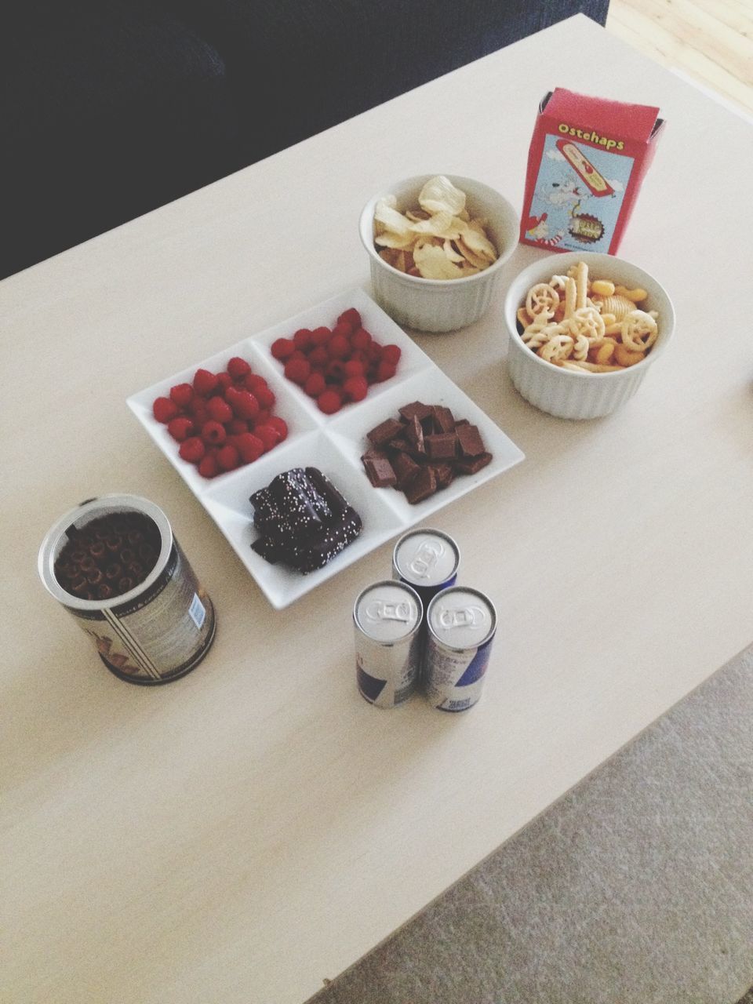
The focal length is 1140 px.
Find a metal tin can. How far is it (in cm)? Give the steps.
Location: (147, 608)
Edges: (76, 507), (185, 674)
Size in pixels = sqrt((185 - 76)^2 + (674 - 507)^2) = 199 px
True size ≈ 13.3 cm
Depth = focal length * true size / size in pixels = 1140 * 13.3 / 199 = 76.2 cm
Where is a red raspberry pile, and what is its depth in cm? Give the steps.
Location: (222, 418)
Edges: (157, 420), (280, 418)
Size in pixels = sqrt((280 - 157)^2 + (420 - 418)^2) = 123 px
True size ≈ 9.8 cm
Depth = focal length * true size / size in pixels = 1140 * 9.8 / 123 = 90.8 cm
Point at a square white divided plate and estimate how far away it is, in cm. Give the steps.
Location: (326, 443)
Edges: (185, 479), (477, 407)
Size in pixels = sqrt((477 - 185)^2 + (479 - 407)^2) = 301 px
True size ≈ 23.8 cm
Depth = focal length * true size / size in pixels = 1140 * 23.8 / 301 = 90.1 cm
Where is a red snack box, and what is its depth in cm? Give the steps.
Location: (584, 172)
Edges: (554, 250), (612, 101)
Size in pixels = sqrt((612 - 554)^2 + (250 - 101)^2) = 160 px
True size ≈ 13.3 cm
Depth = focal length * true size / size in pixels = 1140 * 13.3 / 160 = 94.8 cm
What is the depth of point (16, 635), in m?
0.846
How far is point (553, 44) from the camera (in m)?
1.209
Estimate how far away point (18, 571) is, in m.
0.876
